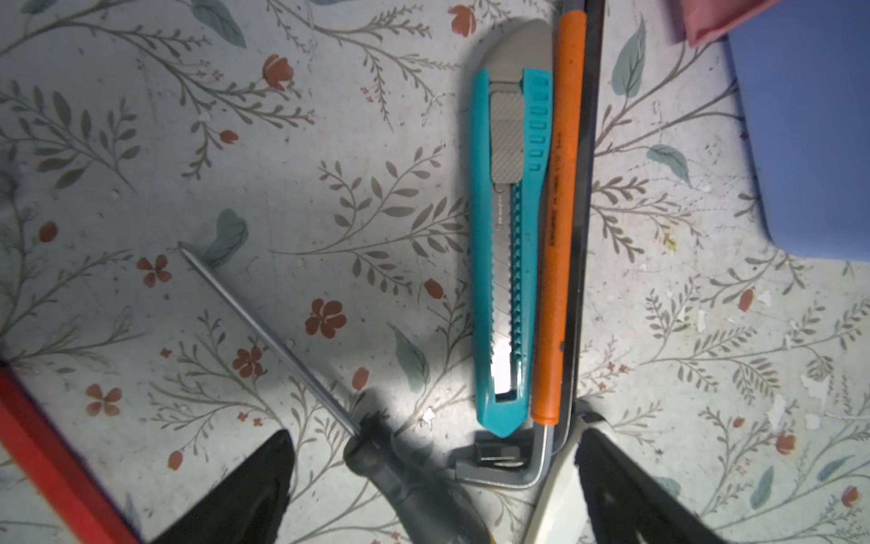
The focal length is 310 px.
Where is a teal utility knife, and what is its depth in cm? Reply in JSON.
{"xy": [512, 87], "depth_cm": 11.6}
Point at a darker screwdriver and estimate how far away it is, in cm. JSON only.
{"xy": [439, 518], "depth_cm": 12.2}
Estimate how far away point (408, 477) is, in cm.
12.3
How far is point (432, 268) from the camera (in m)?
0.134
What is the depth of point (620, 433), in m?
0.152
